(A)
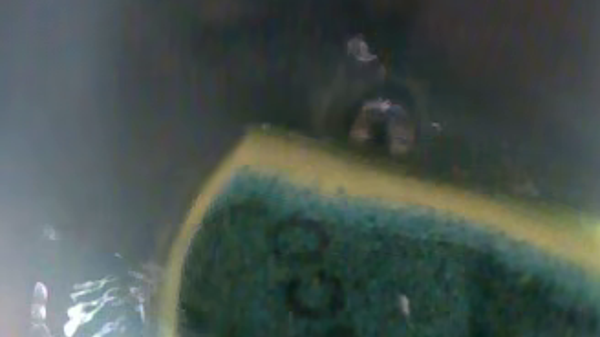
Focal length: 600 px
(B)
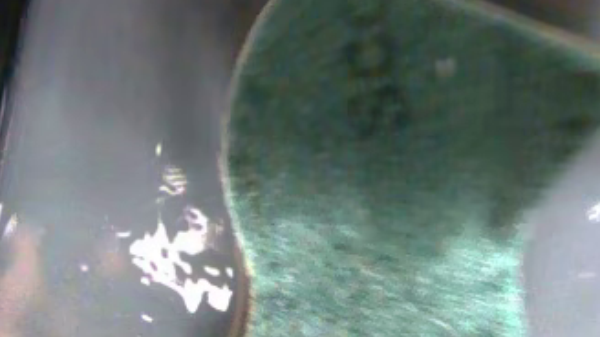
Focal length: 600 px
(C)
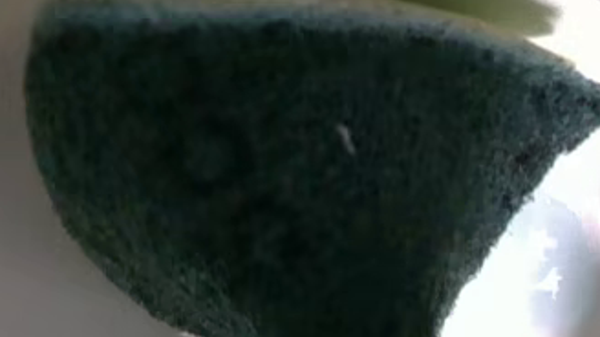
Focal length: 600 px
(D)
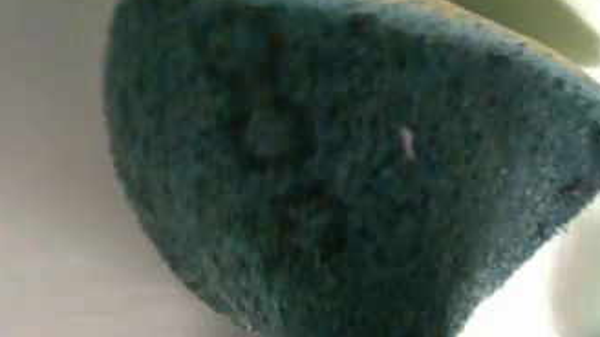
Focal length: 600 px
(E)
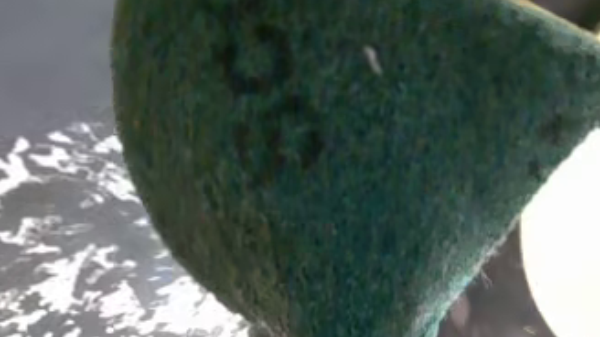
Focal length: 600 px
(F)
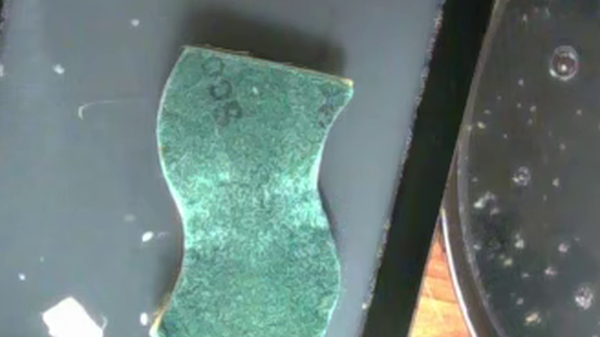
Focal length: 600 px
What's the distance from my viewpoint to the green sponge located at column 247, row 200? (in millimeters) About 235 millimetres.
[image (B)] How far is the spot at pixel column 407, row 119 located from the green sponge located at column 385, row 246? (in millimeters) About 26 millimetres.
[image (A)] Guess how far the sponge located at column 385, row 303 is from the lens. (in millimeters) About 79 millimetres.
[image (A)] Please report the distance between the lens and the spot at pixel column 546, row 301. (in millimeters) About 78 millimetres.
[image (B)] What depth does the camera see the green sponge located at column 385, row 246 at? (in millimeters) About 117 millimetres.
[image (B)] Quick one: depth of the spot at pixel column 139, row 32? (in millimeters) About 122 millimetres.
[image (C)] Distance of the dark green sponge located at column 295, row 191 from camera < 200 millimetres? Yes.
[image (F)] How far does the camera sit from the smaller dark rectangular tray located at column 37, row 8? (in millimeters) About 236 millimetres.
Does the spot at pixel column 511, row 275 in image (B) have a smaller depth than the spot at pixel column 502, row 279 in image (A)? No.
